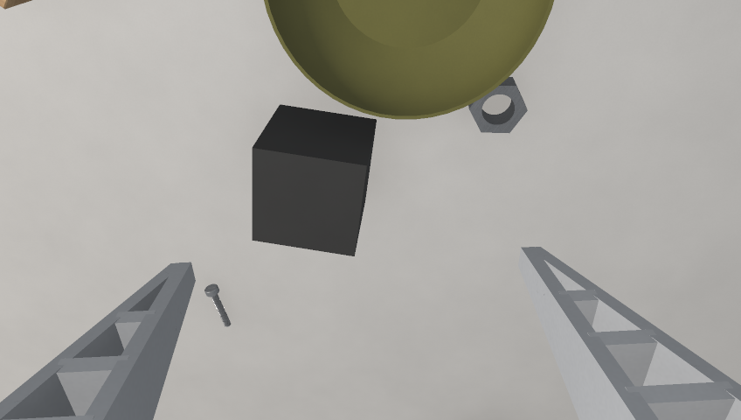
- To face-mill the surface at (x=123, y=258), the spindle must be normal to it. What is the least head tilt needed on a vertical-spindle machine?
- ~0 deg
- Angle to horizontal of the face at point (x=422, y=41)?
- ~1 deg
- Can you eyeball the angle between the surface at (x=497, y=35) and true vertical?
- ~42 deg
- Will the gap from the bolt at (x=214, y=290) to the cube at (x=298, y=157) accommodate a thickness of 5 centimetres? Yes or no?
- yes
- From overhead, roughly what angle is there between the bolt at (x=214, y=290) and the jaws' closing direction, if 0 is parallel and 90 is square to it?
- ~80 deg
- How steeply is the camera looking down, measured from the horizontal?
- ~57 deg
